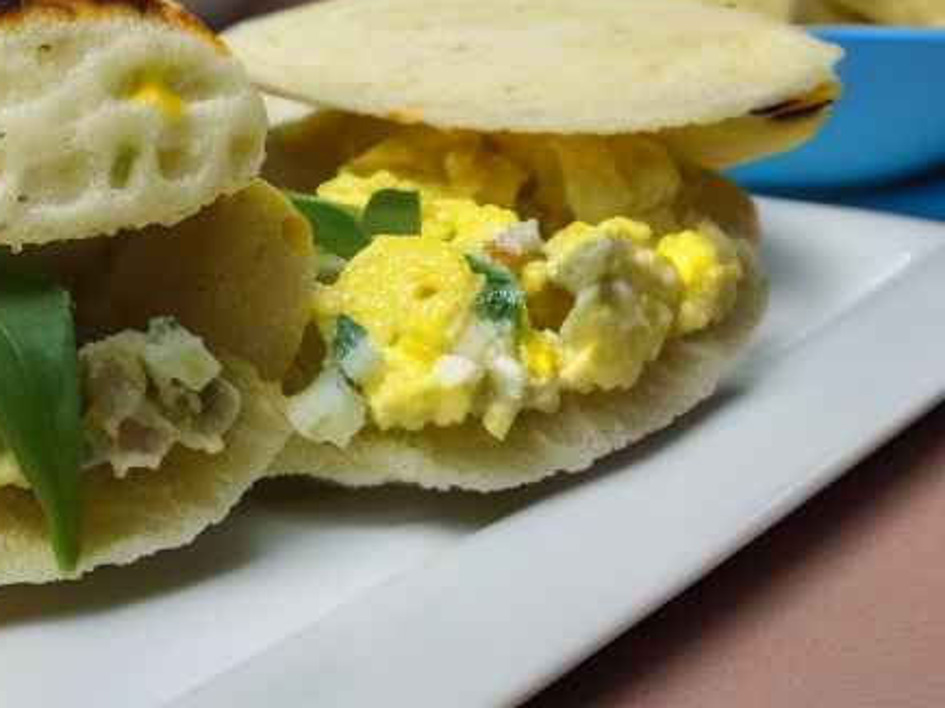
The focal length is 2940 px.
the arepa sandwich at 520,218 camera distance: 50.6 cm
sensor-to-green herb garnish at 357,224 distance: 48.0 cm
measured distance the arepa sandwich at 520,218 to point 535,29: 4.0 cm
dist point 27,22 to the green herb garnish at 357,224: 8.4 cm
